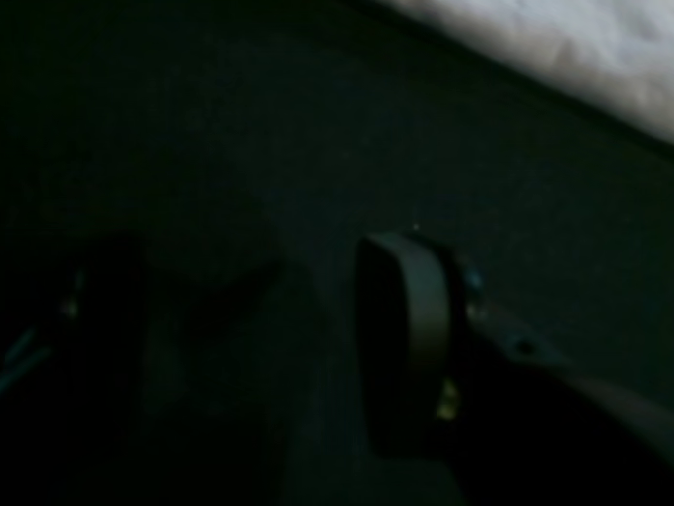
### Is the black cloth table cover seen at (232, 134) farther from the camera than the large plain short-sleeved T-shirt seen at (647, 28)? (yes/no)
no

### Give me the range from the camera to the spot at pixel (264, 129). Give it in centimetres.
13.2cm

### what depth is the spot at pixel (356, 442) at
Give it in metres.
0.138m

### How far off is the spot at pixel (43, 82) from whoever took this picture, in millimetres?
111mm

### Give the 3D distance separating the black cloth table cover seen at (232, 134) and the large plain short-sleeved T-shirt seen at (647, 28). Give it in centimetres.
14.6cm

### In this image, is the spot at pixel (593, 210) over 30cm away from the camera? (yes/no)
no

